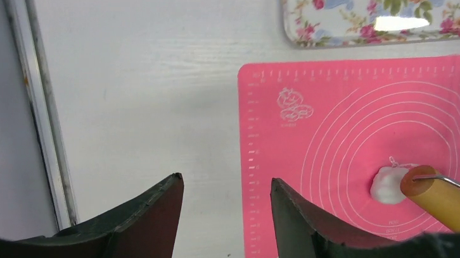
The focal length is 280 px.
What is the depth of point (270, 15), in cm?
29.5
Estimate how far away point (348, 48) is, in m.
0.31
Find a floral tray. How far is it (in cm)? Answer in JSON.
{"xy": [328, 21], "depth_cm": 30.0}
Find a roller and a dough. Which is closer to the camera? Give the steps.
Roller: at (440, 198), depth ≈ 27.7 cm
Dough: at (386, 193), depth ≈ 35.4 cm
Depths: 27.7 < 35.4
Closer: roller
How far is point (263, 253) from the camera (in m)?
0.36
